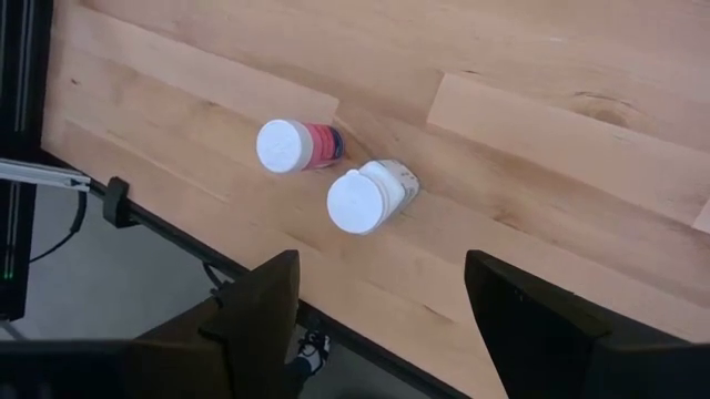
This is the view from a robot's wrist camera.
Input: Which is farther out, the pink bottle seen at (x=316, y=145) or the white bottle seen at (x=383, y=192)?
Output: The pink bottle.
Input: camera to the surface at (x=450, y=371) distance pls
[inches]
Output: 12.3in.
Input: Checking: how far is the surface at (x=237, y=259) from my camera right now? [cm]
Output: 38.7cm.
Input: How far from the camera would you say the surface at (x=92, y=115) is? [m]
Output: 0.445m.
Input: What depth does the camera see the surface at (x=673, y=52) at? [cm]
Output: 22.7cm.
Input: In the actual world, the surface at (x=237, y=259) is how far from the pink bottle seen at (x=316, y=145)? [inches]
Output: 7.2in.
